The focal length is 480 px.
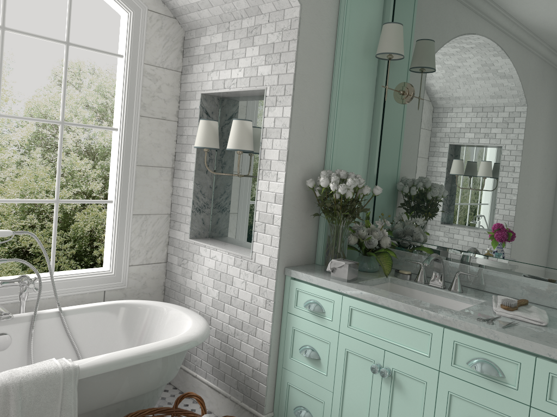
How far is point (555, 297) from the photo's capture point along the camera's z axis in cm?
258

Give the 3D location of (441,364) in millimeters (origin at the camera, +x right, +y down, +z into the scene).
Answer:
(775, 835, 2285)

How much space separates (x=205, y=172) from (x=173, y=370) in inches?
57.8

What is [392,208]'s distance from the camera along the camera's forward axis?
3312 millimetres

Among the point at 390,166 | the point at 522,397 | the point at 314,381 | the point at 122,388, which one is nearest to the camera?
the point at 522,397

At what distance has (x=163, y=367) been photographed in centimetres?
267

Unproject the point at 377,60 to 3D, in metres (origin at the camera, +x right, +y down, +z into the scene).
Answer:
(0.70, -0.90, 3.40)

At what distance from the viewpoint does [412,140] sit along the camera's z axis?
322 cm

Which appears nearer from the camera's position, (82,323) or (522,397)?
(522,397)

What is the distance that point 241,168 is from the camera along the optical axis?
350cm

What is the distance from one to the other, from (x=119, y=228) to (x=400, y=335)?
2114 mm

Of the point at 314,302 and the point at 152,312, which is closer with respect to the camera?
the point at 314,302

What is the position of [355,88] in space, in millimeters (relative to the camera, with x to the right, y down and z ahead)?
(519, -672, 3252)

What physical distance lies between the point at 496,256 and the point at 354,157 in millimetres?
1092

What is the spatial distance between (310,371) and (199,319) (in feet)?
2.50

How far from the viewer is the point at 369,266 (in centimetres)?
308

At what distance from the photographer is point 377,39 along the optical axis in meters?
3.38

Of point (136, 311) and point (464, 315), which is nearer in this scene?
point (464, 315)

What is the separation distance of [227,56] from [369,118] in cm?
108

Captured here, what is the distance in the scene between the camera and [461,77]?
9.83ft

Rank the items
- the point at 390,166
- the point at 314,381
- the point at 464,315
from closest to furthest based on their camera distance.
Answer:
the point at 464,315
the point at 314,381
the point at 390,166

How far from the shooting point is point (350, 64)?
319 centimetres

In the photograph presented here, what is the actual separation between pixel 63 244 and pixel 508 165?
24.8ft
